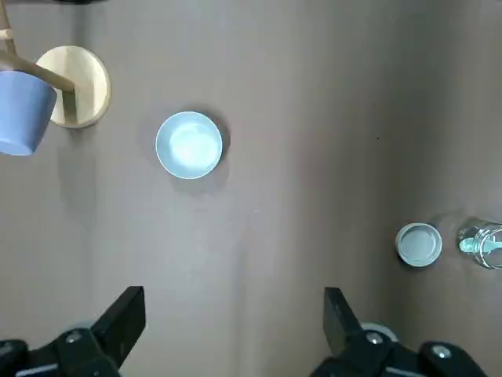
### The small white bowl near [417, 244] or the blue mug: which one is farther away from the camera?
The small white bowl.

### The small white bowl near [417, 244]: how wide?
Approximately 8.9 cm.

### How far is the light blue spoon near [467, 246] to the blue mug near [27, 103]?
Approximately 78.7 cm.

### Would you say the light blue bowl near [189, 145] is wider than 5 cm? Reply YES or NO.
YES.

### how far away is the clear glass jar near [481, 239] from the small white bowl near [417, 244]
Approximately 10.7 cm.

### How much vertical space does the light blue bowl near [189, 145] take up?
Approximately 2.4 cm.

